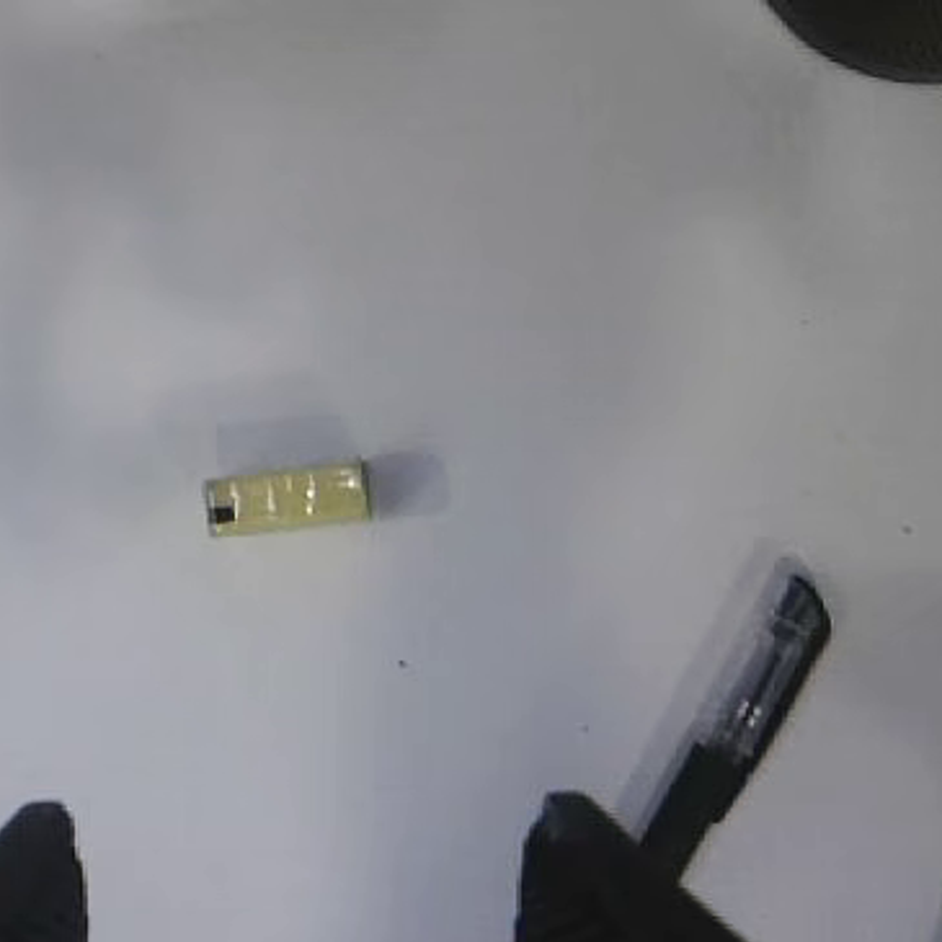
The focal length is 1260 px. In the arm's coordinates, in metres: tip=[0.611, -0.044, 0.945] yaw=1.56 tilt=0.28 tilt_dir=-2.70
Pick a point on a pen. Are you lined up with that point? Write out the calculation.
Pen: pixel (731, 741)
Spot straight below the gripper: (366, 566)
Gap right in the image ≈ 0.073 m
Gap up in the image ≈ -0.032 m
Image right, in the arm's axes = (cos(yaw), sin(yaw)) = (cos(1.56), sin(1.56)) = (0.011, 1.000)
Image up, in the arm's axes = (-sin(yaw), cos(yaw)) = (-1.000, 0.011)
Move = gap right * image right + gap up * image up = 0.073 * (0.011, 1.000) + (-0.032) * (-1.000, 0.011) = (0.033, 0.073) m
Target = tip + move = (0.611, -0.044) + (0.033, 0.073) = (0.644, 0.029) m
Length of the move = sqrt(0.033^2 + 0.073^2) = 0.080 m
Lined up (within 0.02 m)? 0.080 >= 0.02, so no
